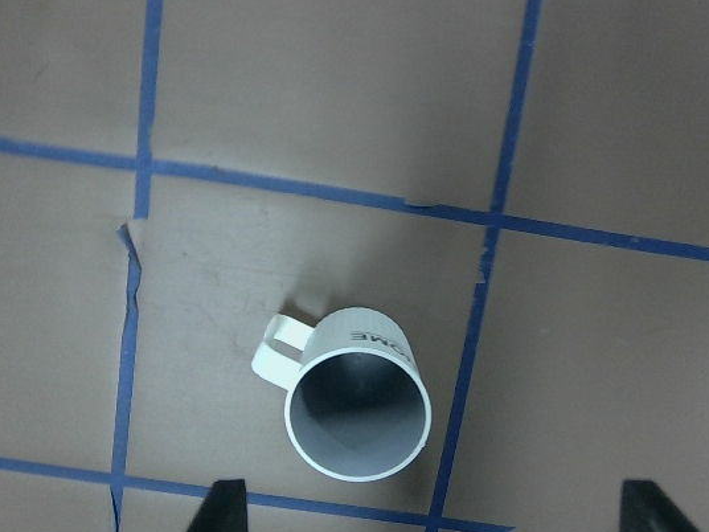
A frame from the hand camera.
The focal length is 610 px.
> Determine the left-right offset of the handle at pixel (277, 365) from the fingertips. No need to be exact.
Probably 8 centimeters left.
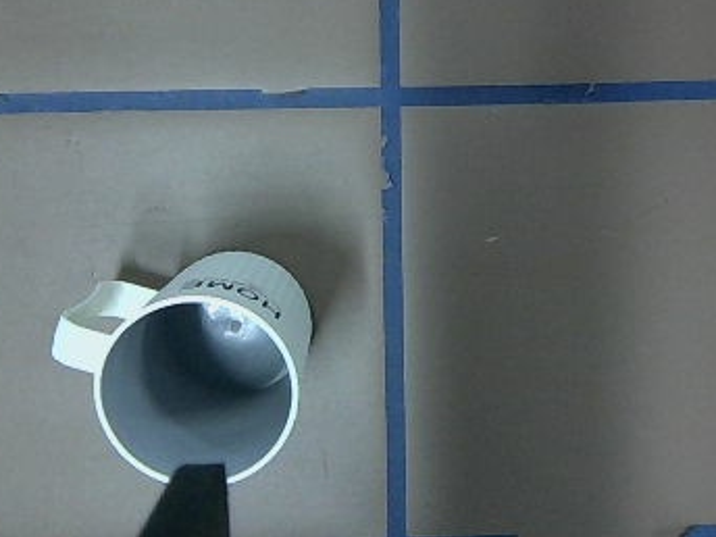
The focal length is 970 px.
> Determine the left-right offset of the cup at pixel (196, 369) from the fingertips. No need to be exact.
Probably 14 centimeters left.
